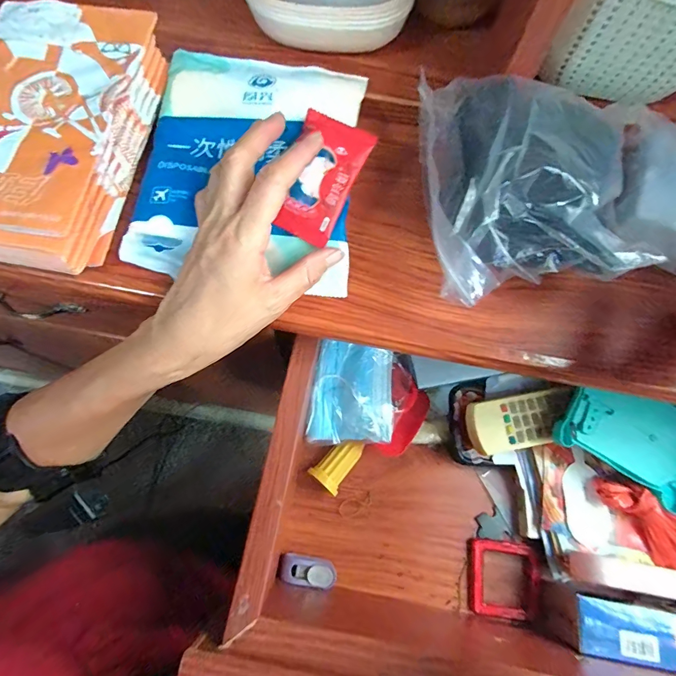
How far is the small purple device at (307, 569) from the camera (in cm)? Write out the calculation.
Opposite edges: (279, 567), (336, 577)
Physical size ~ 5.4 cm
Size in the image = sqrt((336 - 279)**2 + (577 - 567)**2) = 58 px
Focal length ~ 370 px
Depth = focal length * physical size / size in the image = 370 * 5.4 / 58 = 34.4 cm
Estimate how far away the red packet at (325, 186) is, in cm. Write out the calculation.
Opposite edges: (343, 123), (296, 237)
Physical size ~ 8.8 cm
Size in the image = sqrt((343 - 296)**2 + (237 - 123)**2) = 123 px
Depth = focal length * physical size / size in the image = 370 * 8.8 / 123 = 26.5 cm
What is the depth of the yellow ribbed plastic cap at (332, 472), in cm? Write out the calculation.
Opposite edges: (363, 442), (323, 486)
Physical size ~ 6.0 cm
Size in the image = sqrt((363 - 323)**2 + (486 - 442)**2) = 59 px
Depth = focal length * physical size / size in the image = 370 * 6.0 / 59 = 37.6 cm
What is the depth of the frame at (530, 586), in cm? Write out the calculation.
Opposite edges: (504, 541), (504, 619)
Physical size ~ 7.4 cm
Size in the image = 619 - 541 = 78 px
Depth = focal length * physical size / size in the image = 370 * 7.4 / 78 = 35.1 cm
